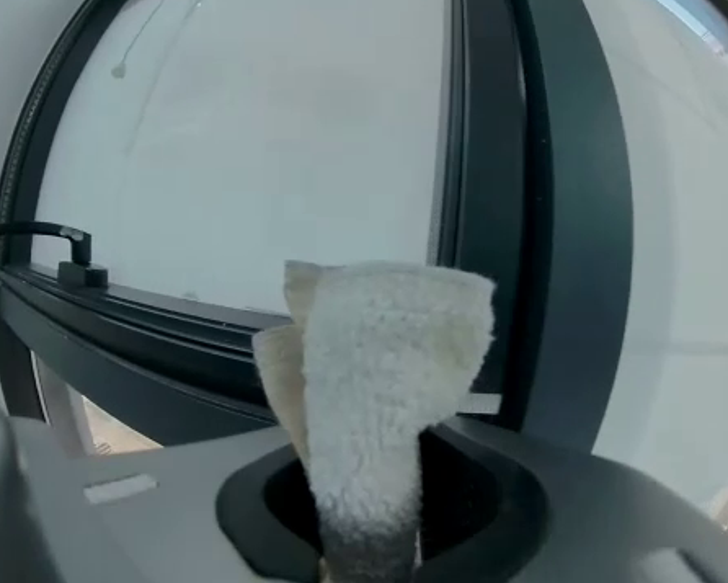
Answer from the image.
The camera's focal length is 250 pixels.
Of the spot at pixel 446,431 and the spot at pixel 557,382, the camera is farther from the spot at pixel 557,382.
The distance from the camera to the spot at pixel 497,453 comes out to 6.1 cm.
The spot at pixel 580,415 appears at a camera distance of 9.5 cm.
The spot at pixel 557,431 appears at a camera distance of 9.7 cm.
